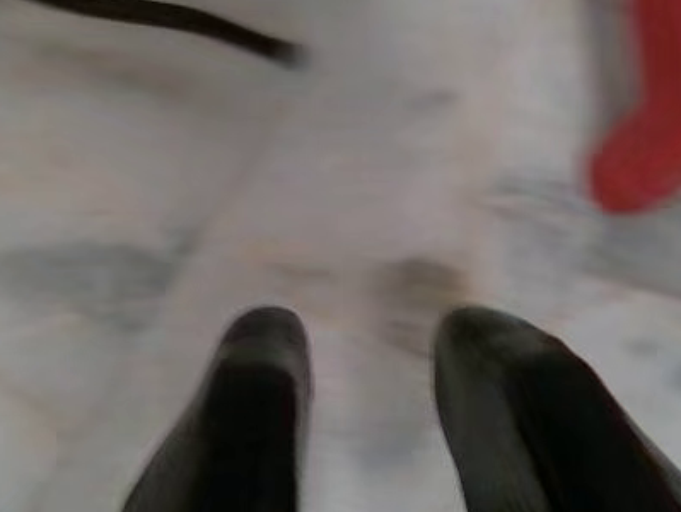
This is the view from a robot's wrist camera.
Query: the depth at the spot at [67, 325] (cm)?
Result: 65.2cm.
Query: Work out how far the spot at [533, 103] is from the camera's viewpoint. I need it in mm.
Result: 757mm.
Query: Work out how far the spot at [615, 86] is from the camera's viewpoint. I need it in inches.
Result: 30.1in.
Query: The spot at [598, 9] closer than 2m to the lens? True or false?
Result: True.
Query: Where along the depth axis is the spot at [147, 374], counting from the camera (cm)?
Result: 63.2cm.
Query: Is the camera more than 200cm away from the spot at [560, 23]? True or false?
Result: False.
